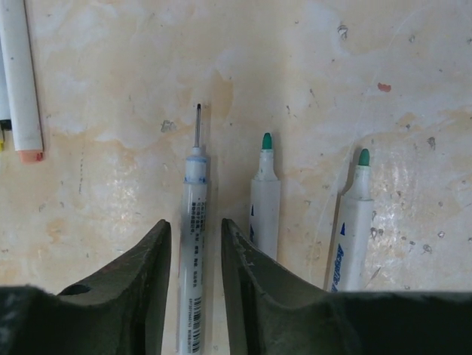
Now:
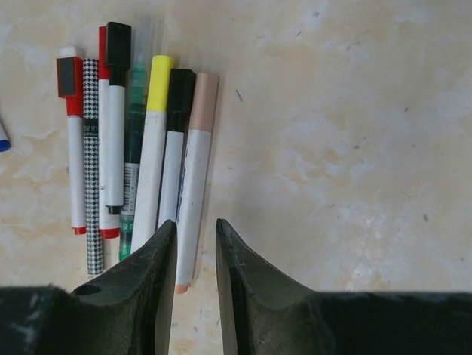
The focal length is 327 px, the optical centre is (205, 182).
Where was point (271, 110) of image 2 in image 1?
out of view
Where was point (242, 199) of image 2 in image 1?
[67, 42]
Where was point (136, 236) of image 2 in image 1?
out of view
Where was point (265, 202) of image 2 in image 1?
[89, 36]
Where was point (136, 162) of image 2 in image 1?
out of view
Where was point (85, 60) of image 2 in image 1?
out of view
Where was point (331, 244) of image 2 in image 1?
[162, 57]
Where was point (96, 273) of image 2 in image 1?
out of view
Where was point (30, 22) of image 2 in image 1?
out of view
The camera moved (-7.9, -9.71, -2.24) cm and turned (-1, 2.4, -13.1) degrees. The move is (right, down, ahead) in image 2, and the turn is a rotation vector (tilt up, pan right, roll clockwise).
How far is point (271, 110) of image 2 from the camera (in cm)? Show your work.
In image 1: out of view, so can't triangulate
Depth: about 17.5 cm
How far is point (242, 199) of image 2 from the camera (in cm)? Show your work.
In image 1: (67, 42)
Lens distortion: small
With the camera's turn undone = (67, 42) rotated by (1, -2.4, 13.1) degrees = (87, 3)
Disparity in y = 3 - 199 = -196 px
Pixels from centre = 3 - 182 = -179 px
Depth = (focal length * move down - pixels from centre * move ahead) / disparity = (327 * (-9.71) - (-179) * (-2.24)) / (-196) = (-3175.17 - 400.96) / (-196) = -3576.13 / (-196) = 18.2 cm
